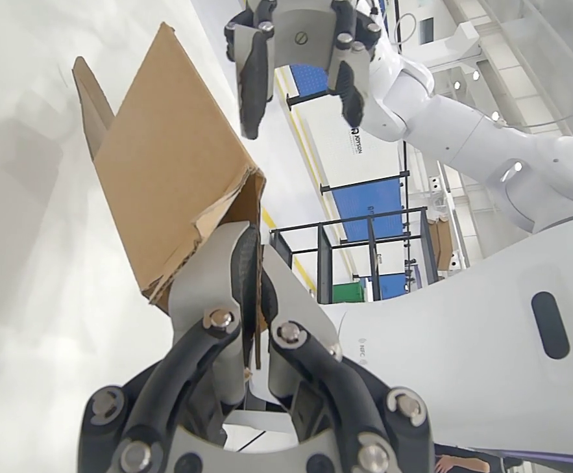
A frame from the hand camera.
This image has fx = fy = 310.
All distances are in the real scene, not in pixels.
The spot at (461, 63) lies at a distance from the spot at (135, 21) of about 229.3 inches.
From where the picture was taken, the spot at (461, 63) is about 192.1 inches away.
Depth-wise, of the spot at (135, 21) and the spot at (426, 298), the nearer is the spot at (135, 21).
The distance between the lens and the spot at (477, 429) is 14.0 inches.
The range from the camera to the spot at (256, 258) is 4.7 inches.
